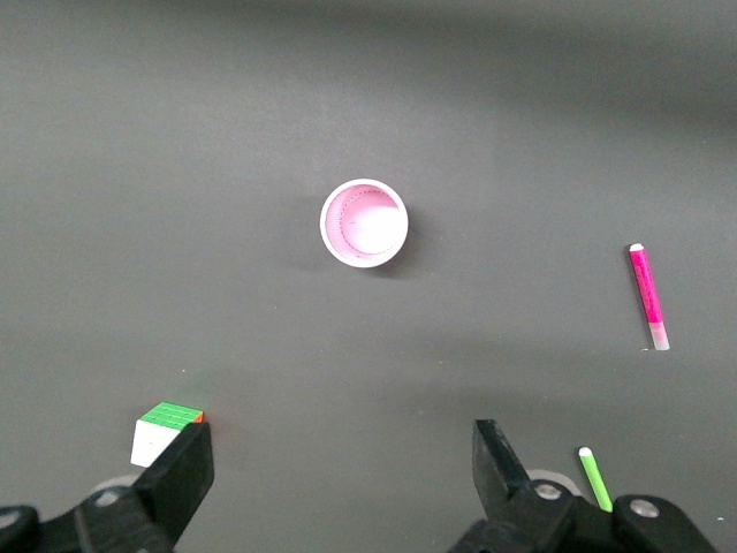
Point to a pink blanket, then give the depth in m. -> I can't tell, because I don't see any pink blanket.
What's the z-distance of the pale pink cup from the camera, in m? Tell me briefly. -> Looks like 0.536 meters.
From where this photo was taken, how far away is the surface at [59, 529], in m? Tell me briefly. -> I'd estimate 0.102 meters.
